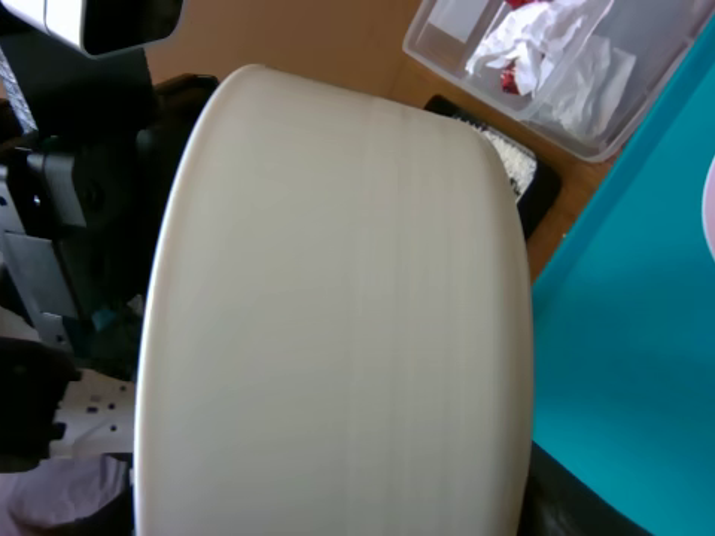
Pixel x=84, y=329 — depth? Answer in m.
0.143 m
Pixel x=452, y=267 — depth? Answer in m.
0.070 m
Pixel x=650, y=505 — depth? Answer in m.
0.321 m
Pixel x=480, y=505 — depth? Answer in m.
0.066 m
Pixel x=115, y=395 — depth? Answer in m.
0.403 m
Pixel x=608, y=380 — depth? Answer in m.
0.372 m
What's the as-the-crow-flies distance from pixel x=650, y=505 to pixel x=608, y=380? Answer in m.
0.088 m
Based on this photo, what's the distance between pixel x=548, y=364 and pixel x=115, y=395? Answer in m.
0.373 m
